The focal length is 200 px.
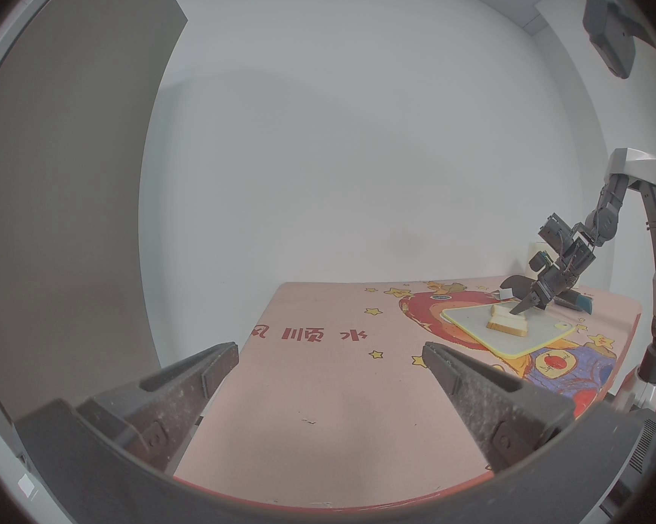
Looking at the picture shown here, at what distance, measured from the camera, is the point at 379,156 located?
0.598 meters

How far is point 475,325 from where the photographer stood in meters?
0.315

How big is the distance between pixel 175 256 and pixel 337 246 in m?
0.567

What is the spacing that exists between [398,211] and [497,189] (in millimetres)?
513

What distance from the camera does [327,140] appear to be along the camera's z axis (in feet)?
1.892

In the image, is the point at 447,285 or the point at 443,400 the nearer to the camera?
the point at 443,400

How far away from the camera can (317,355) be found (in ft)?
0.857

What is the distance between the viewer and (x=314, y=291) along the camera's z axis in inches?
21.81

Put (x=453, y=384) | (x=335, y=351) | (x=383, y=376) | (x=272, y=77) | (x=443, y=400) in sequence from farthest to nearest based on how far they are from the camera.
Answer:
1. (x=272, y=77)
2. (x=335, y=351)
3. (x=383, y=376)
4. (x=443, y=400)
5. (x=453, y=384)

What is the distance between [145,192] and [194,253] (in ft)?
1.069

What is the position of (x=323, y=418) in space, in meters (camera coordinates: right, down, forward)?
(-0.003, 0.147, 0.157)

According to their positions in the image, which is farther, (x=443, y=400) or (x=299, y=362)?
(x=299, y=362)

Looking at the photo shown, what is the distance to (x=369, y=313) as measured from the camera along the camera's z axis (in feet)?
1.325

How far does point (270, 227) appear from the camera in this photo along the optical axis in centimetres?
60.1

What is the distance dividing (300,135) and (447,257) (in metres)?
0.681

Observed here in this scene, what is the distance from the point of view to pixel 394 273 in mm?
656

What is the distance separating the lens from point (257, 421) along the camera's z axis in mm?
146

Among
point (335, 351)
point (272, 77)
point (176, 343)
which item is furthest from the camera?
point (176, 343)

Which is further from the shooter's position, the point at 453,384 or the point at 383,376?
the point at 383,376

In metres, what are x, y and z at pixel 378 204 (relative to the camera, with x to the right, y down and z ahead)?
(0.167, -0.187, 0.621)

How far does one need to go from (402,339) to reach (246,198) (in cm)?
57.9

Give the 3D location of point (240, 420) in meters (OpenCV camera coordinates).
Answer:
(-0.079, 0.148, 0.144)

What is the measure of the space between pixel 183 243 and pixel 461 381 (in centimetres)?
76.5
